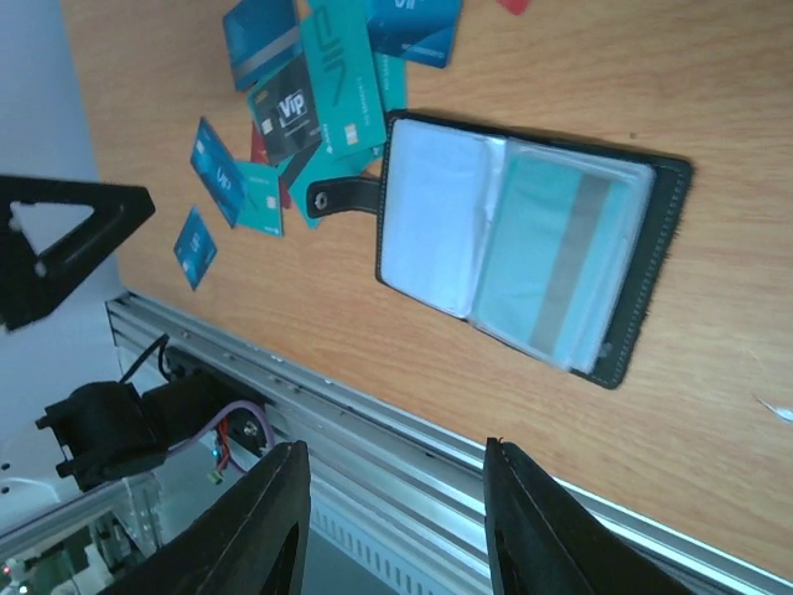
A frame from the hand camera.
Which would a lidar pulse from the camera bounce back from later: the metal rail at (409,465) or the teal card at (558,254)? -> the metal rail
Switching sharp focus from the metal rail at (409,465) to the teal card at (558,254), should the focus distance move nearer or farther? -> nearer
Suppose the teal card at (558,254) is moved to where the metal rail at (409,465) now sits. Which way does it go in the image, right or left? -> left
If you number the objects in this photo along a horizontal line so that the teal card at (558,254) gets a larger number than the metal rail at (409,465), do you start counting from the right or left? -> left
